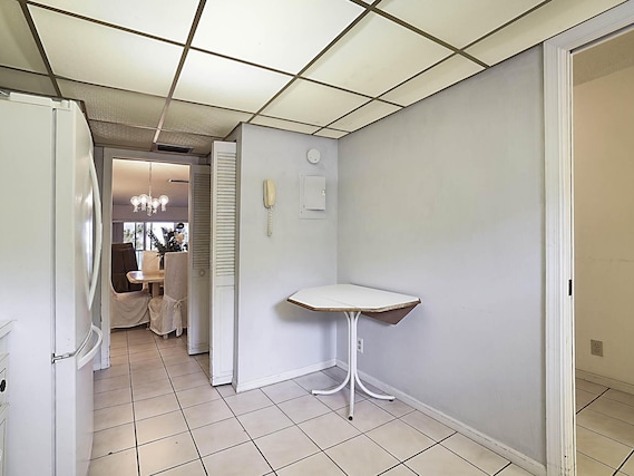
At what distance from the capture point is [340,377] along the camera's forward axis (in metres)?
2.93

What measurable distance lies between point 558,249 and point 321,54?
4.96 ft

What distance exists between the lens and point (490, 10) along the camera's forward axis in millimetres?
1361

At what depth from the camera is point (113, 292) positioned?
14.1ft

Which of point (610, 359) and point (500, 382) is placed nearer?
point (500, 382)

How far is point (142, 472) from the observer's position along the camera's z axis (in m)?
1.69

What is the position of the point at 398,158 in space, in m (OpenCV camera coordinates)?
(0.62, -0.60, 2.52)

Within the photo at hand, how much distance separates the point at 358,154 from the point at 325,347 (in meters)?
1.82

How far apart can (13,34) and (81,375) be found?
1538 millimetres

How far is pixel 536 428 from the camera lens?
1.70 meters

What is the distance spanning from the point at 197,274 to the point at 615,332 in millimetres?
3798

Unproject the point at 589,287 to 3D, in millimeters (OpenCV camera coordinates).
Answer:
(2255, 407, 2771)

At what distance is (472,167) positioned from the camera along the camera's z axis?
2.00 m

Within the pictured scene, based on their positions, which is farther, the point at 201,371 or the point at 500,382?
the point at 201,371

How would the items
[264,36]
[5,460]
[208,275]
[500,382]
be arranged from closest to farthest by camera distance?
[5,460], [264,36], [500,382], [208,275]

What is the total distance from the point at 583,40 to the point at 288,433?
103 inches

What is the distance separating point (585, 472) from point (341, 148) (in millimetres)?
2732

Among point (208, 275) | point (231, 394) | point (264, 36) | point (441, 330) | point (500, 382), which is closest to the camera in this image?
point (264, 36)

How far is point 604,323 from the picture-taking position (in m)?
2.69

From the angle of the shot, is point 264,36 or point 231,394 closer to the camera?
point 264,36

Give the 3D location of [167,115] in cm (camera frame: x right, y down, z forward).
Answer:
(-112, -92, 242)

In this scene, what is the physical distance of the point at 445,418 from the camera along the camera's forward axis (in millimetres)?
2145

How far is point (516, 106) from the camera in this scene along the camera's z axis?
179 cm
